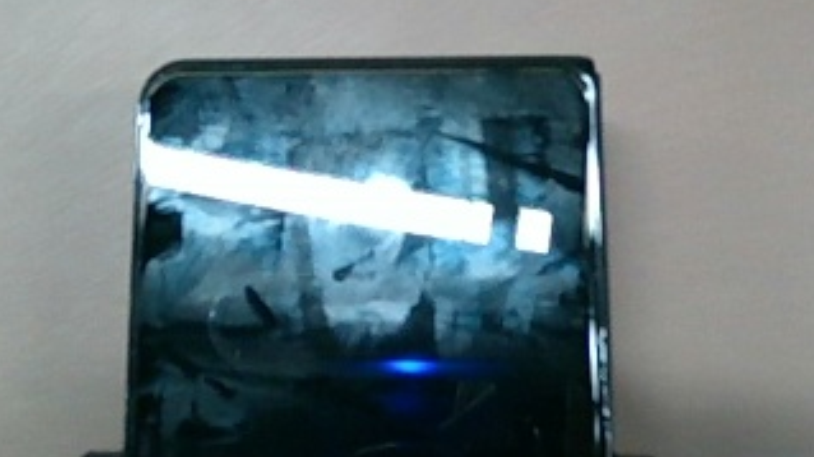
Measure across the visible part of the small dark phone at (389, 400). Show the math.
Real size: about 7.2 cm
Endpoints: (128, 403), (608, 399)
Apparent size = sqrt((608 - 128)^2 + (403 - 399)^2) = 480 px
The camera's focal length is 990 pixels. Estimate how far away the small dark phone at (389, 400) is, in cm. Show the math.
Distance from the camera = focal length * real size / apparent size = 990 * 7.2 / 480 = 14.8 cm
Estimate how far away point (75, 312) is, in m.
0.183
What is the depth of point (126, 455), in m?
0.148
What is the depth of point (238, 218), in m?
0.152
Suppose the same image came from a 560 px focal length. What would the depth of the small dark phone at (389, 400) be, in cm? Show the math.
Distance from the camera = focal length * real size / apparent size = 560 * 7.2 / 480 = 8.4 cm
